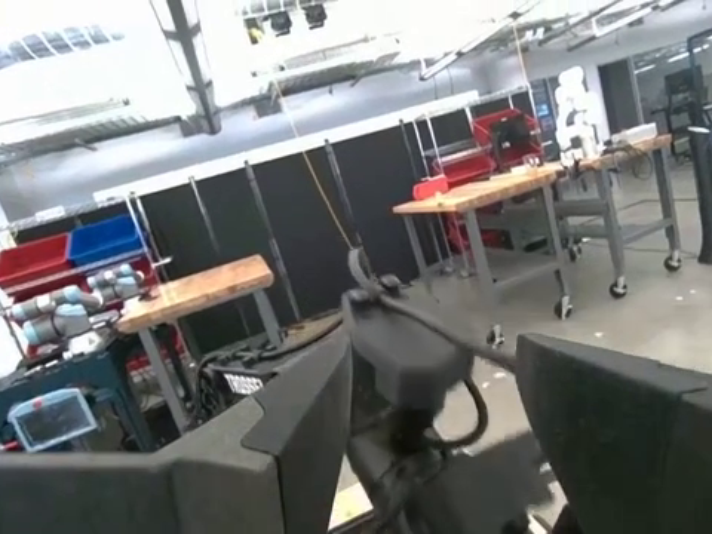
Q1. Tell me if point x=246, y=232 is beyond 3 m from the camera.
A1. yes

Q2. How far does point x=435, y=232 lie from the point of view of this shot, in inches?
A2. 187.7 in

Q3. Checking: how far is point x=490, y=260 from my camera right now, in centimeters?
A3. 369.8 cm

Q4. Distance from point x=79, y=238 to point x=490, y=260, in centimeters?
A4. 328.8 cm

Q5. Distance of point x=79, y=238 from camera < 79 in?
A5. no

